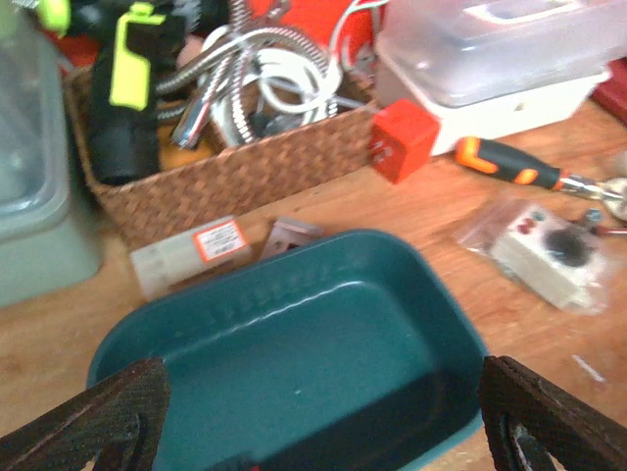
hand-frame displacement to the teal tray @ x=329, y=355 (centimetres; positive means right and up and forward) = 0.5, -14.7, 16.8
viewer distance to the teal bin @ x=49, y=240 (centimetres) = 26.7
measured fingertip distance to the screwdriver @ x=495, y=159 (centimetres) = 39.9
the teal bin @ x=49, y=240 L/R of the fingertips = left
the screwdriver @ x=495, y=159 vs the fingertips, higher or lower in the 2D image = higher
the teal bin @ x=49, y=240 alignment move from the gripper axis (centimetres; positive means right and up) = -19.4, -4.4
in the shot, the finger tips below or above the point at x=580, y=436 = above
